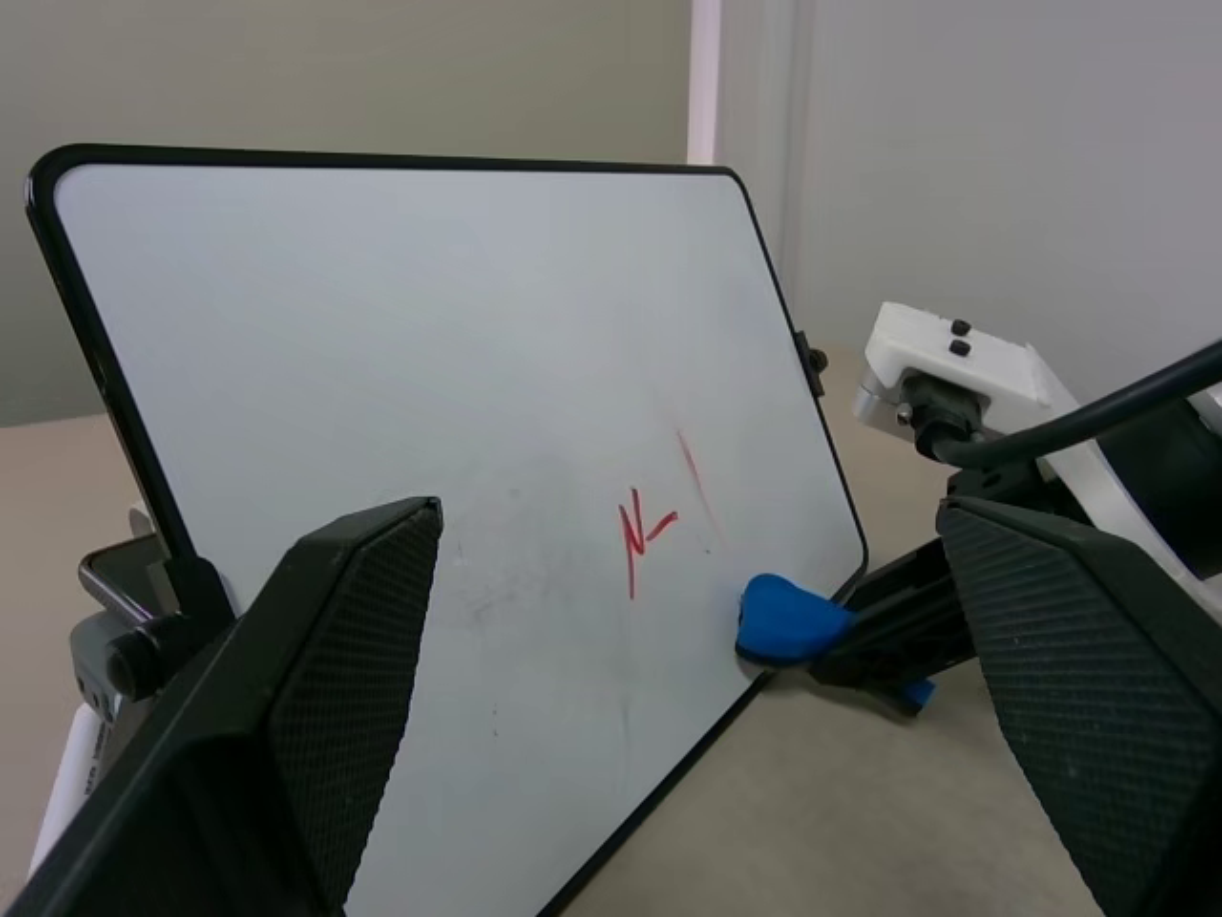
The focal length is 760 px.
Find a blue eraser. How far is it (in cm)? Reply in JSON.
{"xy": [791, 625], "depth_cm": 26.4}
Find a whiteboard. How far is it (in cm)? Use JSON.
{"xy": [548, 348], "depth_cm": 24.3}
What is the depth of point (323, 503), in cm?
17.6
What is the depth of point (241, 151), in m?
0.184
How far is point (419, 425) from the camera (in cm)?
20.0
